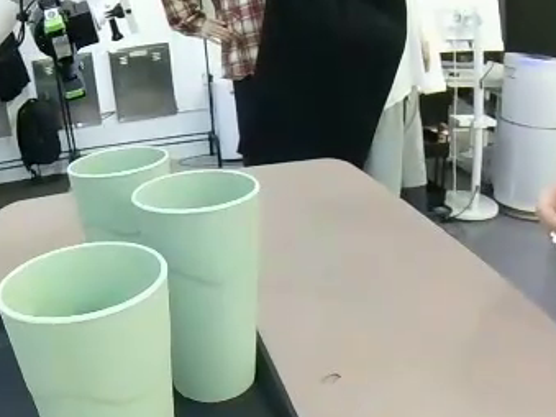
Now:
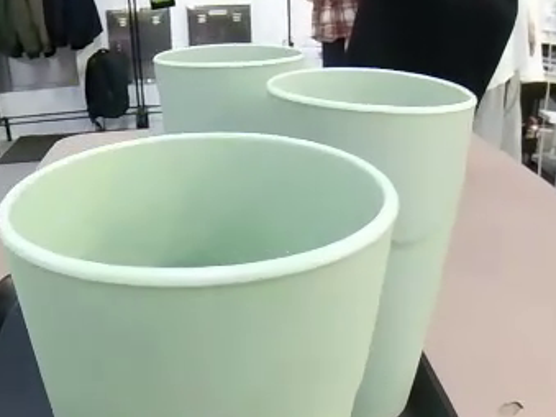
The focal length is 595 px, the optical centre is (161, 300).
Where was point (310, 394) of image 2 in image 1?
[131, 361]
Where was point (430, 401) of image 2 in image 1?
[267, 378]
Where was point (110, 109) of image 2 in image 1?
[43, 155]
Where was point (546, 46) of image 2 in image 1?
[450, 54]
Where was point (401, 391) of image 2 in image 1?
[244, 373]
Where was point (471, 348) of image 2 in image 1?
[308, 342]
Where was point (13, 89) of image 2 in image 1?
out of view
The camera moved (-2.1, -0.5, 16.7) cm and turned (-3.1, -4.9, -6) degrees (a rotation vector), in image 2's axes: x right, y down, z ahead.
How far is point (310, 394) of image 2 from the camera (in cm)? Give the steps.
Match in image 1: (131, 361)
Lens distortion: small
With the camera's turn undone = (131, 361) rotated by (3.1, 4.9, 6) degrees = (177, 328)
Disparity in x = 177 - 310 = -133 px
Pixels from centre = 177 - 161 = 16 px
Depth = (focal length * move right - pixels from centre * move ahead) / disparity = (595 * (-2.1) - 16 * 16.7) / (-133) = (-1249.5 - 267.2) / (-133) = -1516.7 / (-133) = 11.4 cm
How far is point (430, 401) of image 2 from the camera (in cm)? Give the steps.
Match in image 1: (267, 378)
Lens distortion: too large to triangulate
Depth ≈ 27.3 cm
